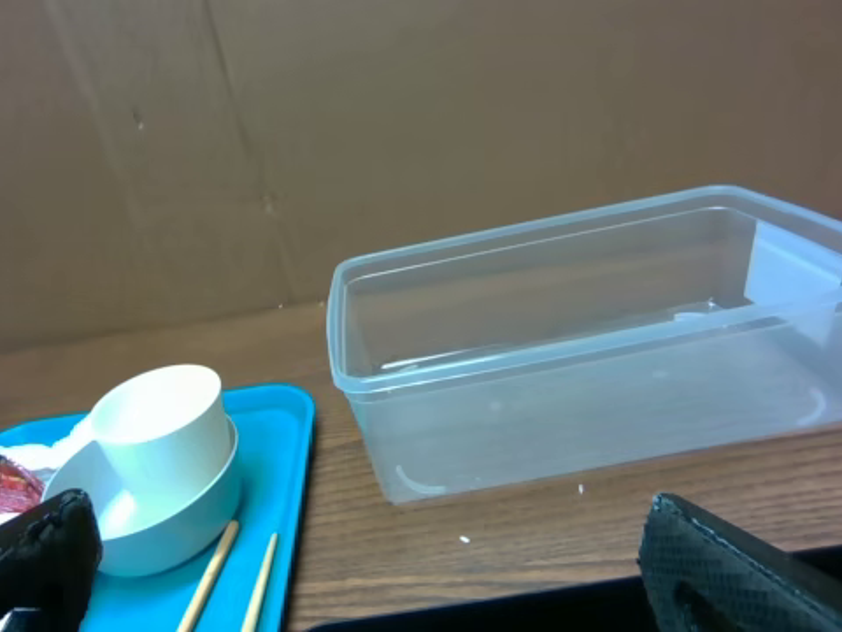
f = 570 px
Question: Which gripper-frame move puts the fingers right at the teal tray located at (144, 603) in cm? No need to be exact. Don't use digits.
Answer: left by twelve centimetres, down by twenty-one centimetres, forward by fifteen centimetres

